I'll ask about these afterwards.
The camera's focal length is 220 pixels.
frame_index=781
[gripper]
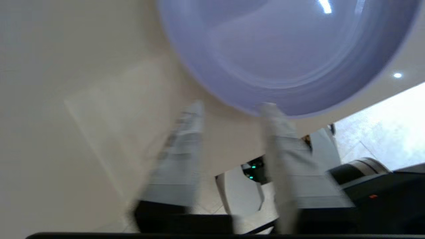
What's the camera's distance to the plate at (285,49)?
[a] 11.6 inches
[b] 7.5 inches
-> b
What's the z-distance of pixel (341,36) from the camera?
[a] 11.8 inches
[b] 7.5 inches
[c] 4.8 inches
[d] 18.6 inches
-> b
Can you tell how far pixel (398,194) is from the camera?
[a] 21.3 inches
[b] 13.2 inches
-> b
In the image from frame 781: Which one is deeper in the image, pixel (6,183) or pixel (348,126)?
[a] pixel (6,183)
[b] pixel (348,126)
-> b
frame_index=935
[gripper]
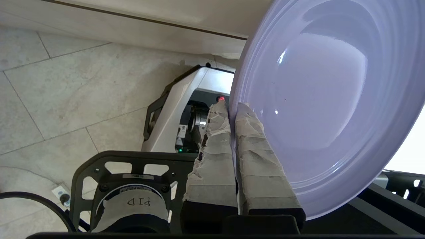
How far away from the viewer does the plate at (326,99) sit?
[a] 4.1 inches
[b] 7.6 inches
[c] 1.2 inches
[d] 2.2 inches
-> b
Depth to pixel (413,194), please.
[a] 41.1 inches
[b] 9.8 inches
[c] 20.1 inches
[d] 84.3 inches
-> c
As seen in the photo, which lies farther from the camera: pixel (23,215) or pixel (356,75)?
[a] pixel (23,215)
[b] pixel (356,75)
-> a
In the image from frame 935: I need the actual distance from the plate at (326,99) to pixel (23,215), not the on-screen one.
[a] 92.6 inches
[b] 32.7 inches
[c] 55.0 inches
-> c
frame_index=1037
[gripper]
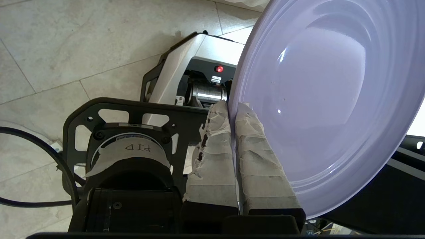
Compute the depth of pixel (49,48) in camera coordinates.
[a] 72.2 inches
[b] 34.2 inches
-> b
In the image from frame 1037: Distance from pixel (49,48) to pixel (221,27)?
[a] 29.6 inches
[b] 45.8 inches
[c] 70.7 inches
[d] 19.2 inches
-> a
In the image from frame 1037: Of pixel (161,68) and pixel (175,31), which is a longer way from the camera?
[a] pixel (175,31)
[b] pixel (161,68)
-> a
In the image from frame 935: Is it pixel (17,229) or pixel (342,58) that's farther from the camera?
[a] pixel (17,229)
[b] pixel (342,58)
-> a
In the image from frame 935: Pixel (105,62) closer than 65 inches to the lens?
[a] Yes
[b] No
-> a
